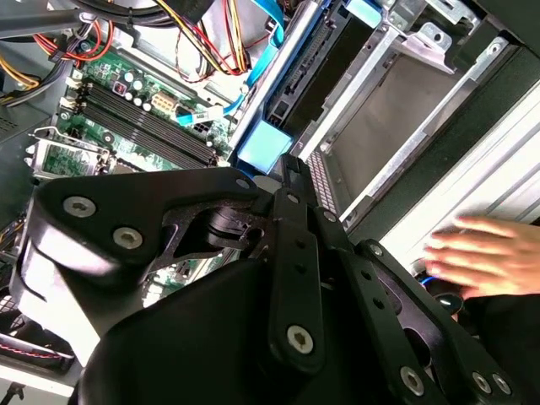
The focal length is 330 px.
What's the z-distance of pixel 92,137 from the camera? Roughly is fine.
33 cm

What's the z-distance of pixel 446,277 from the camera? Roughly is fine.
39 cm

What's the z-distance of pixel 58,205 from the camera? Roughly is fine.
7 cm

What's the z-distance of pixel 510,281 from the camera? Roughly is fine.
37 cm

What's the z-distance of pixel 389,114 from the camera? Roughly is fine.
26 cm

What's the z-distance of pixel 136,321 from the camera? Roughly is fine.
6 cm

